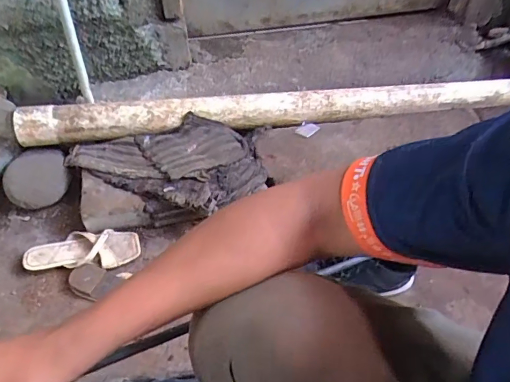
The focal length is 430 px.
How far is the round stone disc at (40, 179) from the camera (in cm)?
101.8
